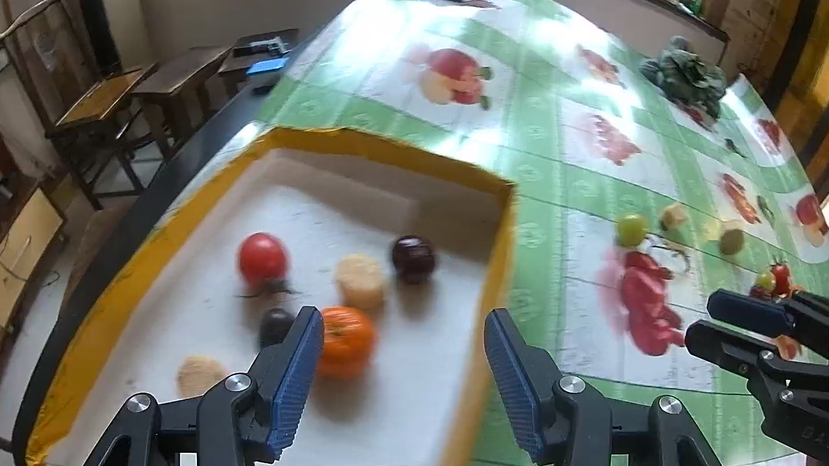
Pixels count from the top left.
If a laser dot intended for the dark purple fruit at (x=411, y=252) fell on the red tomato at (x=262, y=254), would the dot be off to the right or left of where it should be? Left
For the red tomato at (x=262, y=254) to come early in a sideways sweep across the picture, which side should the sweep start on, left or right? Left
